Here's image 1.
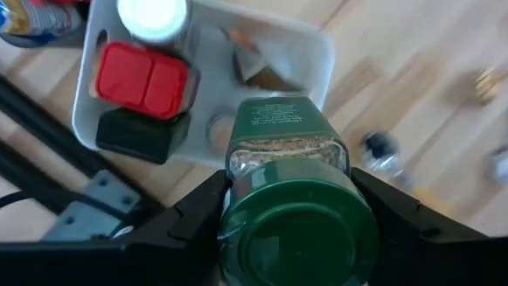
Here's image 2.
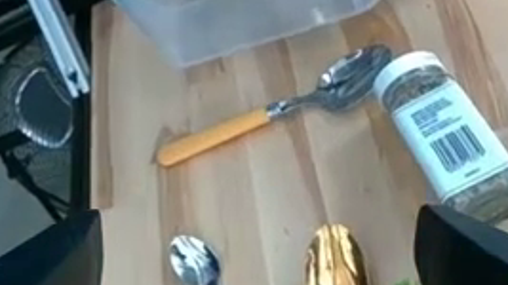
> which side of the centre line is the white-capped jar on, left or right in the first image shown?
left
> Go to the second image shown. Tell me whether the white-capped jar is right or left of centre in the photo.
right
